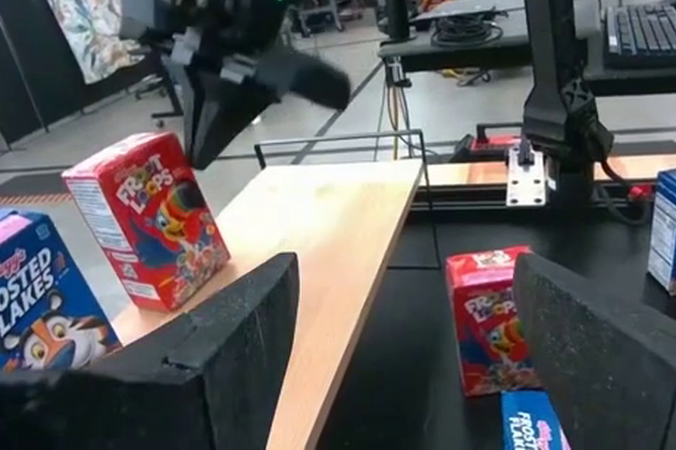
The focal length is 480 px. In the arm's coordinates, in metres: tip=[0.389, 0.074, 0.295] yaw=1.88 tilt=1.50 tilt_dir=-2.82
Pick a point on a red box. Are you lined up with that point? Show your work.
Red box: at (132, 186)
Going straight down, the gripper lands: below the image
Error right in the image ≈ -0.180 m
Error up in the image ≈ 0.206 m
Image right, in the arm's axes = (cos(yaw), sin(yaw)) = (cos(1.88), sin(1.88)) = (-0.304, 0.953)
Image up, in the arm's axes = (-sin(yaw), cos(yaw)) = (-0.953, -0.304)
Move = error right · image right + error up · image up = -0.180 · (-0.304, 0.953) + 0.206 · (-0.953, -0.304) = (-0.142, -0.234) m
Target = tip + move = (0.389, 0.074) + (-0.142, -0.234) = (0.247, -0.160) m
Distance to move = √((-0.142)² + (-0.234)²) = 0.274 m
Lined up (within 0.02 m)? 0.274 ≥ 0.02, so no
